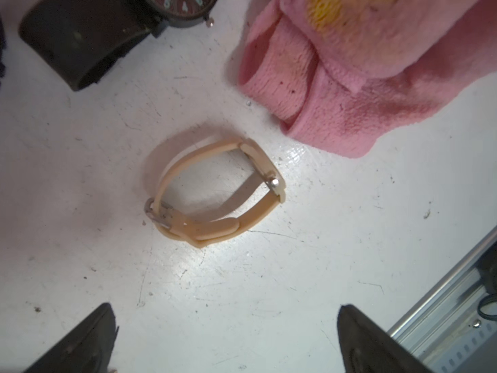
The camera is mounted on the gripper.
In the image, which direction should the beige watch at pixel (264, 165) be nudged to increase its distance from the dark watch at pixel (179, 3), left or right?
Right
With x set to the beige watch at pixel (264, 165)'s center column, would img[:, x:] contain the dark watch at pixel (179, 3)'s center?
No
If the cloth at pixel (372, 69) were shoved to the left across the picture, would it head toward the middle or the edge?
The middle
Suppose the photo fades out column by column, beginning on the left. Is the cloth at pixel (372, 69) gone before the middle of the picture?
No
